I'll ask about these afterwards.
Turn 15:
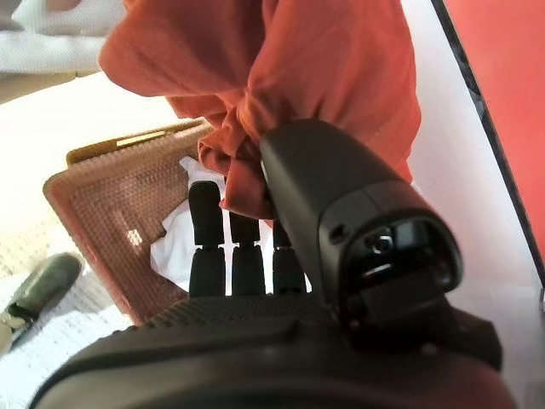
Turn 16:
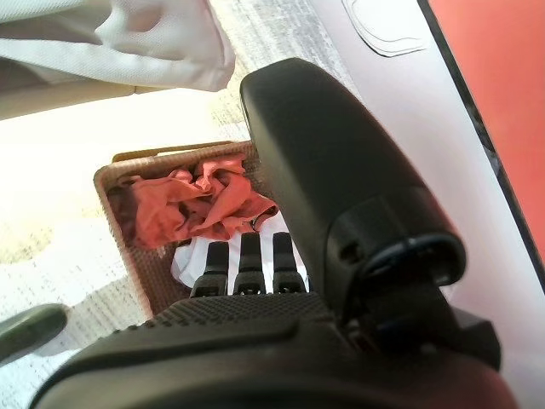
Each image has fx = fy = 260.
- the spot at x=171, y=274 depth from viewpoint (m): 0.471
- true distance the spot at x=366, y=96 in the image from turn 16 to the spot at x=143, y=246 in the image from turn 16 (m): 1.315
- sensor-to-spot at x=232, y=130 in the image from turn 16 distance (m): 0.908
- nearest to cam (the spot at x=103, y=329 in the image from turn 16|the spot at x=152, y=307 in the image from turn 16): spot at x=152, y=307 in the image from turn 16
